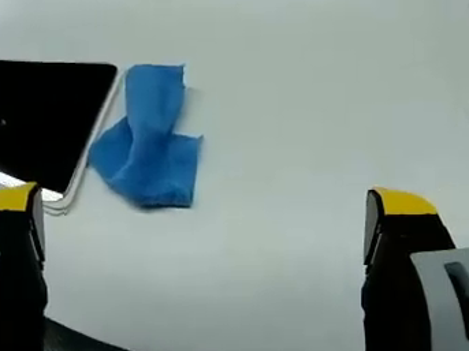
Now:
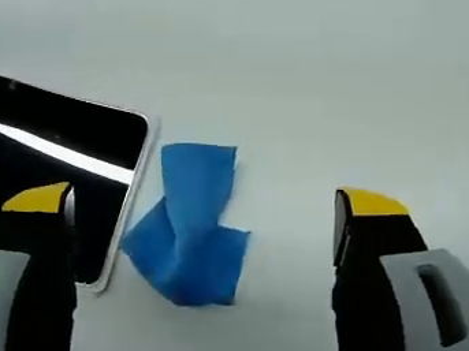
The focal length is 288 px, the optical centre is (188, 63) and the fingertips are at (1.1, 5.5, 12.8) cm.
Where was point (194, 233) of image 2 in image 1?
[149, 137]
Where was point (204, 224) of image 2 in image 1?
[158, 130]
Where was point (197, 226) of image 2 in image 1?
[151, 126]
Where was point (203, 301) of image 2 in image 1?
[160, 201]
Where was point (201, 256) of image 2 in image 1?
[157, 158]
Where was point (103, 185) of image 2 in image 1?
[74, 120]
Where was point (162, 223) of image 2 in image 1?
[122, 135]
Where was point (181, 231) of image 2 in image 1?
[137, 136]
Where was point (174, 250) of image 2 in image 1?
[131, 152]
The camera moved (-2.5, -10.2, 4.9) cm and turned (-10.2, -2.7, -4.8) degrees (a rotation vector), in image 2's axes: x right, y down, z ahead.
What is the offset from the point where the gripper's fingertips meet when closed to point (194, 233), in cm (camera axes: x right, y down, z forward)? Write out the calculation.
Match in image 1: (149, 137)
Lens distortion: too large to triangulate
Depth ≈ 16.9 cm
Right of the camera ≈ 0.4 cm
Down from the camera ≈ 11.4 cm
From the fingertips = (right, down, depth) - fingertips = (0.4, 11.4, 16.9) - (1.1, 5.5, 12.8) = (-0.7, 5.9, 4.1) cm
If I closed now, would that point be between the fingertips? no
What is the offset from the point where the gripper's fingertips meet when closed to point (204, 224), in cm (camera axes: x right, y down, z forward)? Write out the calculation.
Match in image 1: (158, 130)
Lens distortion: too large to triangulate
Depth ≈ 17.4 cm
Right of the camera ≈ 1.1 cm
Down from the camera ≈ 11.0 cm
From the fingertips = (right, down, depth) - fingertips = (1.1, 11.0, 17.4) - (1.1, 5.5, 12.8) = (0.0, 5.5, 4.6) cm
If I closed now, would that point be between the fingertips? no
